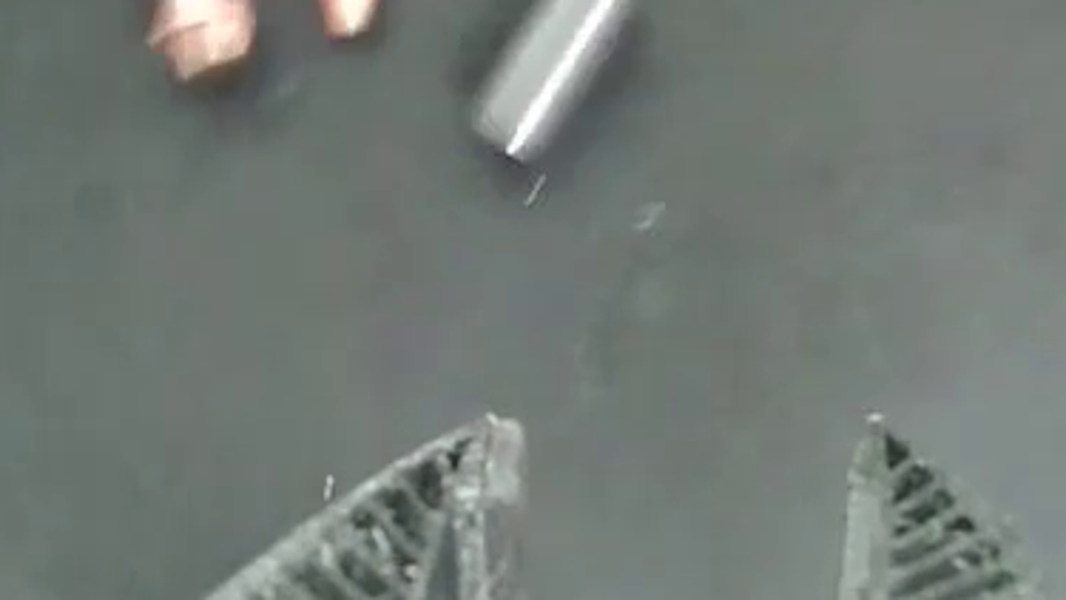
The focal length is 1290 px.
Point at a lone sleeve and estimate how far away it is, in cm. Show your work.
Location: (550, 46)
Endpoints: (514, 34), (599, 79)
Size in pixels = sqrt((599 - 514)^2 + (79 - 34)^2) = 96 px
Real size: about 1.8 cm
Distance = focal length * real size / size in pixels = 1290 * 1.8 / 96 = 24.2 cm
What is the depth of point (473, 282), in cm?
25.1
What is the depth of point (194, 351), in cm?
25.6
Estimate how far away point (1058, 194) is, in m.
0.245
